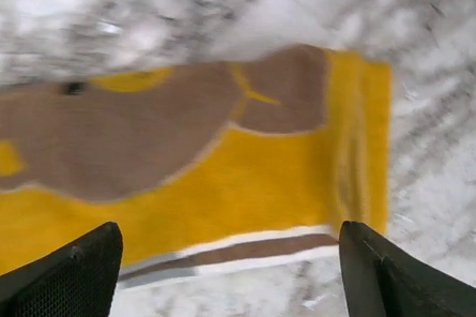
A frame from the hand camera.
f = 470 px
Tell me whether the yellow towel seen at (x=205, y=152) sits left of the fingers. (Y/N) Y
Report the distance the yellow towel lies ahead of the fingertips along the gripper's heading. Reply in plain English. Estimated 0.10 m.
